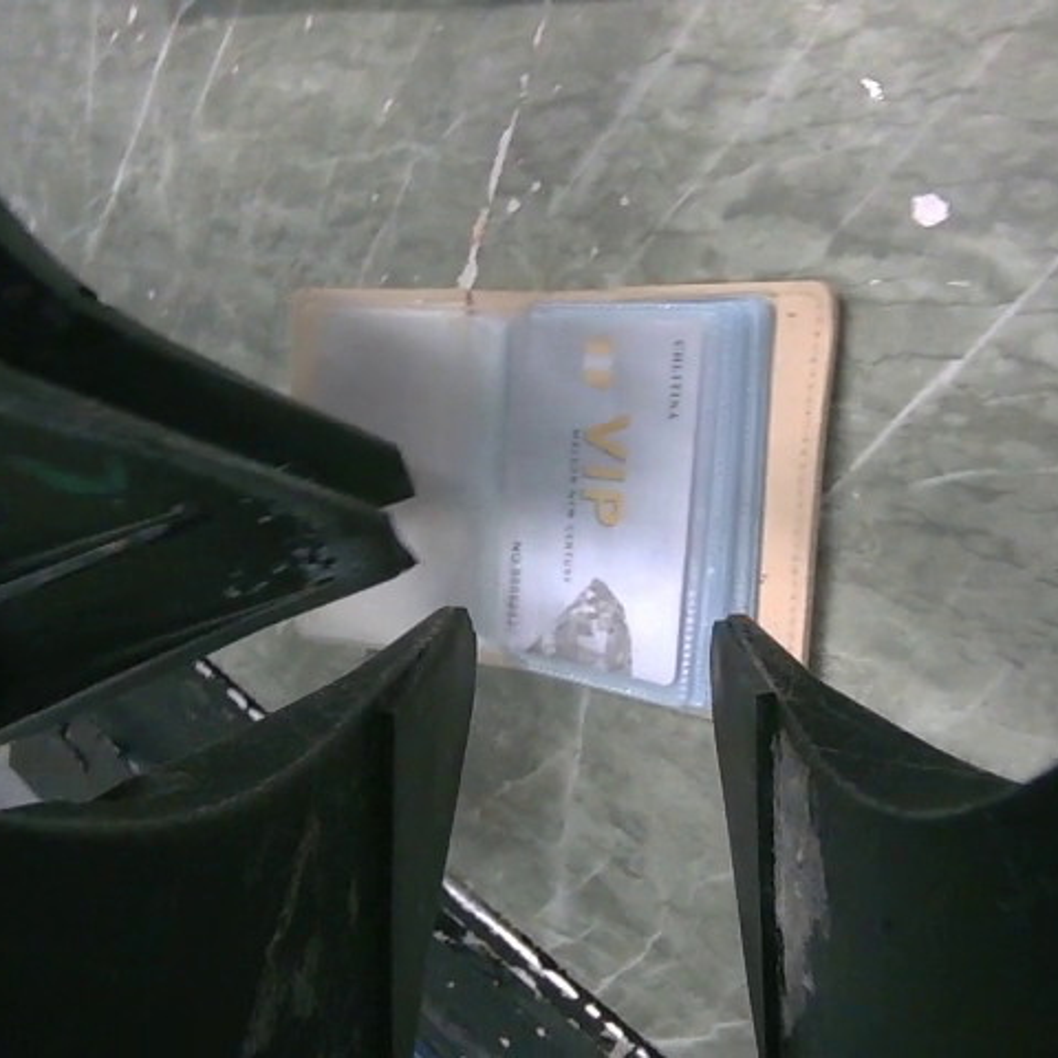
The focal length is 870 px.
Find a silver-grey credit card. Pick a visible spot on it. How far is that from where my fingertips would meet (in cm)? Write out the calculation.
Where the fingertips would meet: pixel (606, 621), depth ≈ 14.9 cm
Silver-grey credit card: pixel (605, 375), depth ≈ 21.2 cm
Ahead = object depth − fingertip depth = 21.2 − 14.9 = 6.3 cm
Right of the fingertips ≈ -0.2 cm
Down from the fingertips ≈ -5.3 cm
Total distance = √(ahead² + right² + down²) = √(6.3² + (-0.2)² + (-5.3)²) = 8.2 cm
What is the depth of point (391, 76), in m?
0.256
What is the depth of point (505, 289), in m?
0.240
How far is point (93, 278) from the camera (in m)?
0.347
